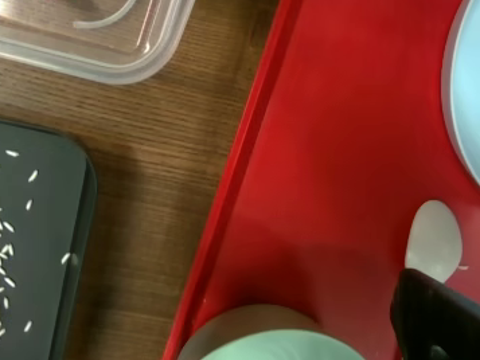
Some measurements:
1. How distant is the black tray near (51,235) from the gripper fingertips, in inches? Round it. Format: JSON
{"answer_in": 6}
